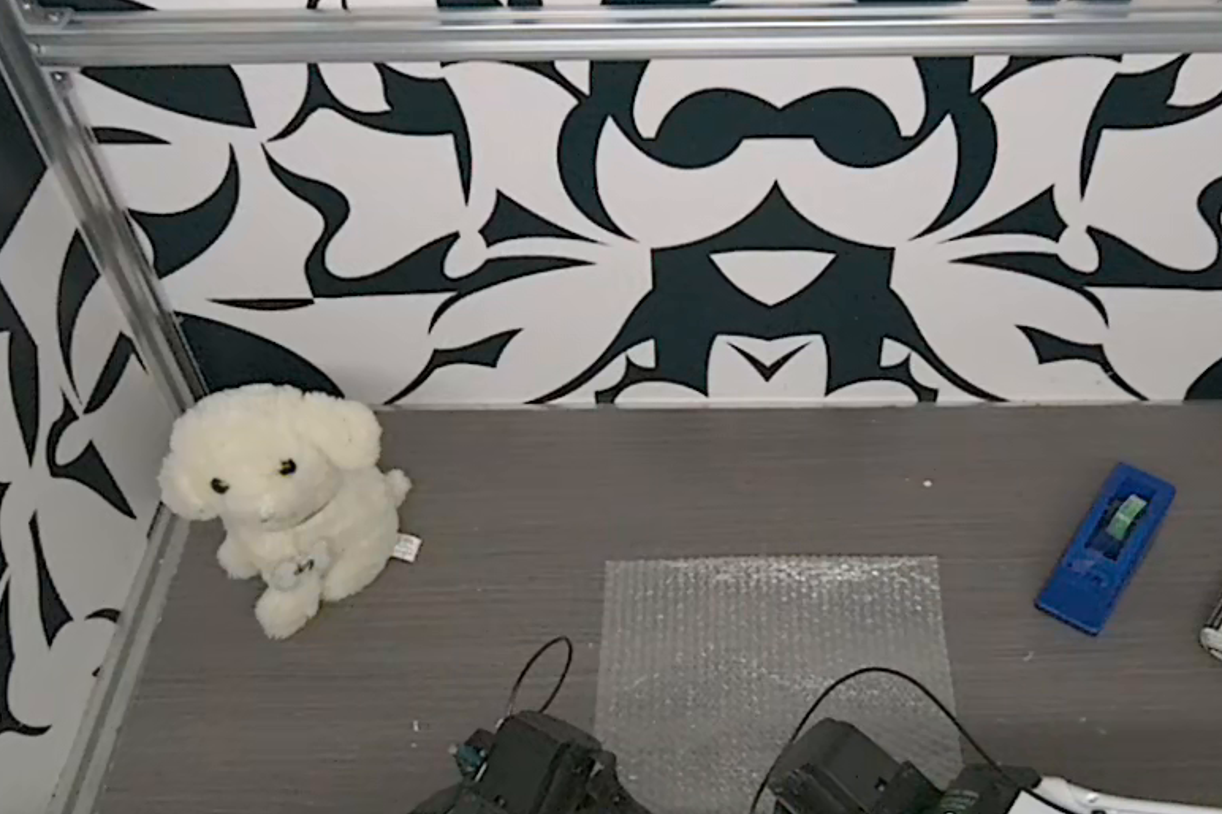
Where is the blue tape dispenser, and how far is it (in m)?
(1107, 550), 1.055 m
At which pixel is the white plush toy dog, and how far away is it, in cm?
(296, 485), 94.5 cm
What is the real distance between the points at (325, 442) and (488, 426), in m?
0.309
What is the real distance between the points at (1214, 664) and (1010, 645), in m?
0.172
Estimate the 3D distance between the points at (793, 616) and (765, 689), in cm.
7.8
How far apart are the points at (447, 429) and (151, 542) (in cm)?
31.0
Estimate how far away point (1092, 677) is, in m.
1.041
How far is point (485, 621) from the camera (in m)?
1.066
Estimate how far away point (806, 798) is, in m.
0.698
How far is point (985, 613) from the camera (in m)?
1.069
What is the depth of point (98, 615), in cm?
109.4
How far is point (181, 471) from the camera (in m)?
0.939
